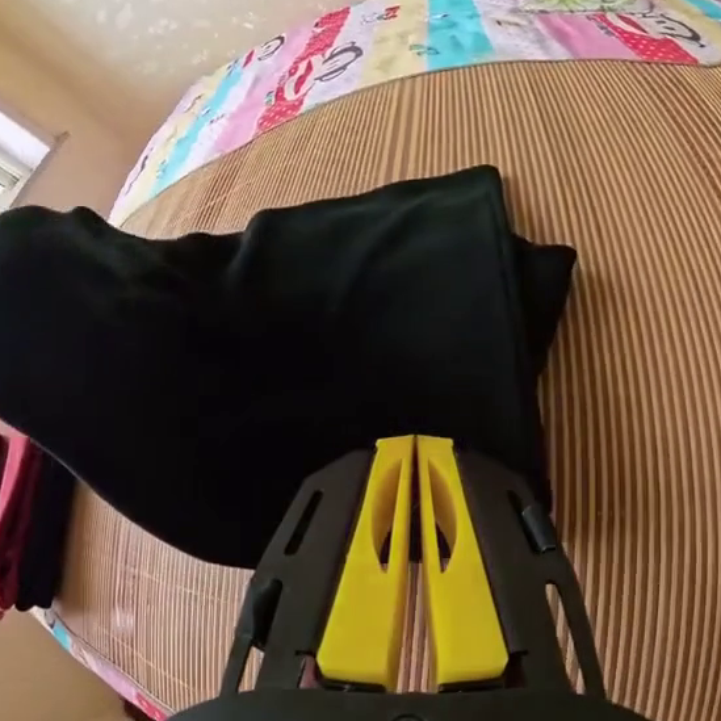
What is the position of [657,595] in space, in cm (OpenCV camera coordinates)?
(17.7, 13.0, 13.8)

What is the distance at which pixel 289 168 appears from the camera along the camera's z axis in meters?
0.514

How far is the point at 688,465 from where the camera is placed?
163mm

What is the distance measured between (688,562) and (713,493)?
0.048 metres

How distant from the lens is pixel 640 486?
0.173 meters

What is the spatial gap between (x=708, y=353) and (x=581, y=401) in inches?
4.15

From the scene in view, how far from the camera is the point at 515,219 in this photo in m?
0.297

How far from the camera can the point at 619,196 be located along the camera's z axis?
267 millimetres

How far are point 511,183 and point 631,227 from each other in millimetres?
122

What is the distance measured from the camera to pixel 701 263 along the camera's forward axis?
8.29 inches

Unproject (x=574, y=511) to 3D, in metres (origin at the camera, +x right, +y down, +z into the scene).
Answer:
(0.131, 0.088, 0.185)

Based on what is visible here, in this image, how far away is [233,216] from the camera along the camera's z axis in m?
0.528

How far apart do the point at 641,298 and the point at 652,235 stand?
6.9cm

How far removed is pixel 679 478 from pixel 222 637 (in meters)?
0.407

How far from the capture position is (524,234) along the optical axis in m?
0.285

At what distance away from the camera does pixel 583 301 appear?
0.791ft

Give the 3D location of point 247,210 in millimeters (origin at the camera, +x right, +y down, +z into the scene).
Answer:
(-163, -219, 513)

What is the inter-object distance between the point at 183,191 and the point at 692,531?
35.05 inches
